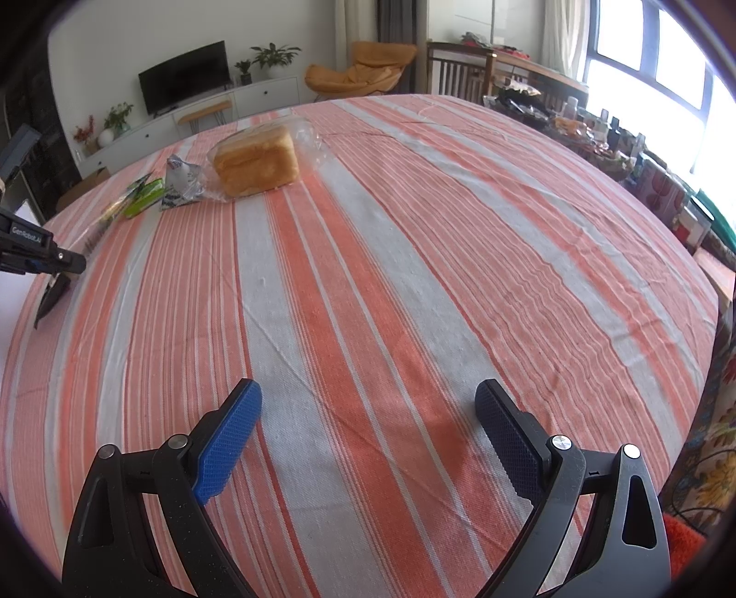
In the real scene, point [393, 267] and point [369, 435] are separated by 95 millimeters, point to point.
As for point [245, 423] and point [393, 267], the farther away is point [393, 267].
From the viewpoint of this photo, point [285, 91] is 1997 millimeters away.
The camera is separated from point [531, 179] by 246 millimeters.
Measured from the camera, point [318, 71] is 1516 millimeters away.
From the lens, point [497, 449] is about 85 millimeters away.
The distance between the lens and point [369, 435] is 105 millimeters.
